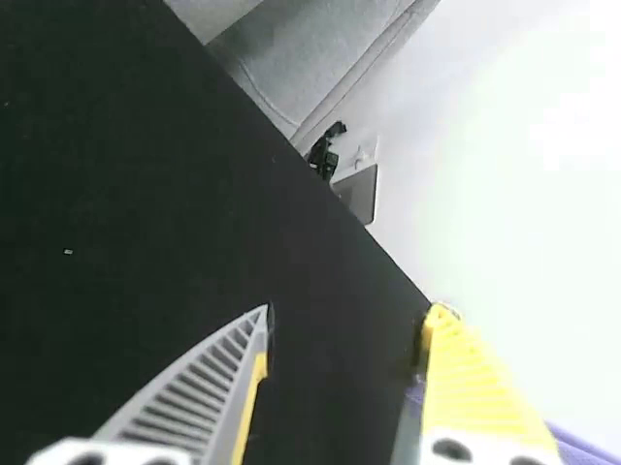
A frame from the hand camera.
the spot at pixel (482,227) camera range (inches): 40.1
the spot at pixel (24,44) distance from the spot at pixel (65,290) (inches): 5.5
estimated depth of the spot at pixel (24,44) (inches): 9.6
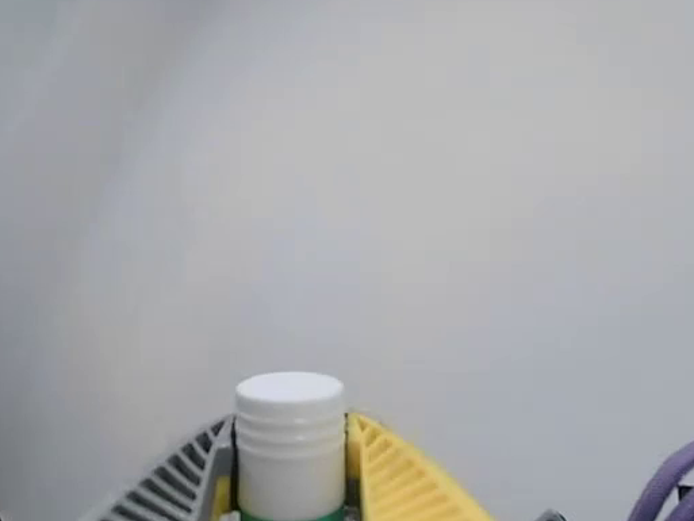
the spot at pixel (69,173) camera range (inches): 59.6
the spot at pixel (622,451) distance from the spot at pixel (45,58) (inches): 60.3
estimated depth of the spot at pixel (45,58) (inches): 59.8
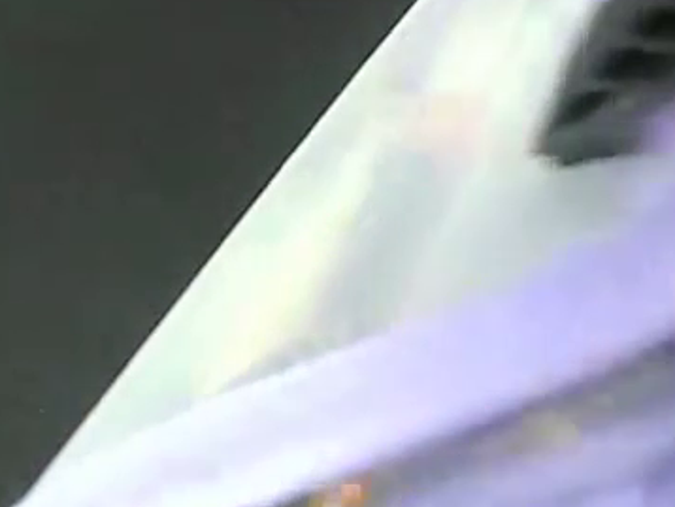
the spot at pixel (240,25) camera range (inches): 15.7
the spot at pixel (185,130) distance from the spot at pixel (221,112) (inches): 0.9
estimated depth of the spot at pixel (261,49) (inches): 15.4
